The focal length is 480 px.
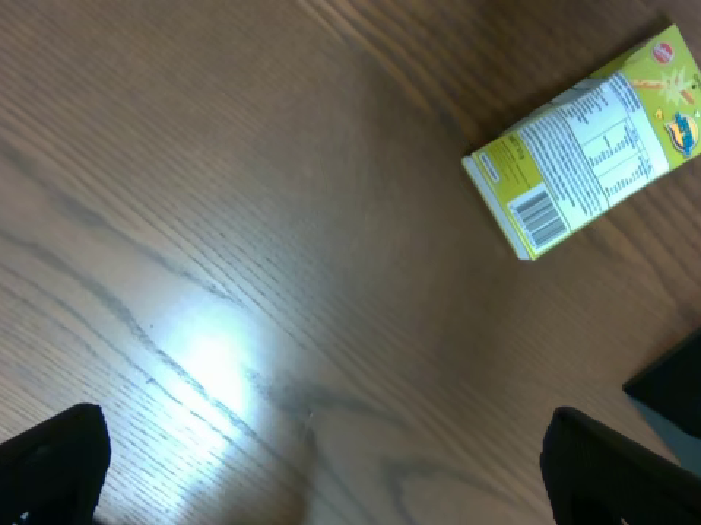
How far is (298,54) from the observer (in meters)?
0.31

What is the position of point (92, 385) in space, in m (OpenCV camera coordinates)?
(-0.187, 0.089, 0.330)

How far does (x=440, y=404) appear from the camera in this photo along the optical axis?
348 mm

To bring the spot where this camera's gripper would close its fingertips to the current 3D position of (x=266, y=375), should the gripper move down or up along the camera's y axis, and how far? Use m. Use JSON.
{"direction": "down", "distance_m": 0.047}

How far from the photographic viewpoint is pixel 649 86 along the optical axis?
299 mm

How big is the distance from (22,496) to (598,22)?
15.16 inches

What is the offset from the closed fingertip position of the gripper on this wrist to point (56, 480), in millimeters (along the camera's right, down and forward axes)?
(-42, 2, -20)

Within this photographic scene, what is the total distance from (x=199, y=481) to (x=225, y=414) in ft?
0.19

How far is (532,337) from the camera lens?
346mm

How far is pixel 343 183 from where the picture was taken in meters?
0.32

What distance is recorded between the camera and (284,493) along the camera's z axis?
350 mm

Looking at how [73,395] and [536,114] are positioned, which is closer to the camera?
[536,114]

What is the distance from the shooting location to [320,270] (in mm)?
331

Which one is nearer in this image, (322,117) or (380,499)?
(322,117)

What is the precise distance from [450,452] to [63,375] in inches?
11.34

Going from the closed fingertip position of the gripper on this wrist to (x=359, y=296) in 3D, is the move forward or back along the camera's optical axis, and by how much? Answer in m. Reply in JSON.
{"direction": "forward", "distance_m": 0.240}

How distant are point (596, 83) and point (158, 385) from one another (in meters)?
0.35

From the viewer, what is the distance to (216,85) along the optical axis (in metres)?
0.31

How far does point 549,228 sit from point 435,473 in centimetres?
19.5

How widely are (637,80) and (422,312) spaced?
19.6 cm

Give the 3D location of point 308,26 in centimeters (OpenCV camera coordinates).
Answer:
(-2.8, -15.5, 31.0)

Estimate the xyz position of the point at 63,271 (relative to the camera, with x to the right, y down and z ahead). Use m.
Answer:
(-0.201, 0.007, 0.319)

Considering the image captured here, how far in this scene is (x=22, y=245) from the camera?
31.5cm

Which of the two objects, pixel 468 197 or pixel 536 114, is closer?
pixel 536 114

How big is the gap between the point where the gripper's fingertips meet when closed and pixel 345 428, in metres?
0.27
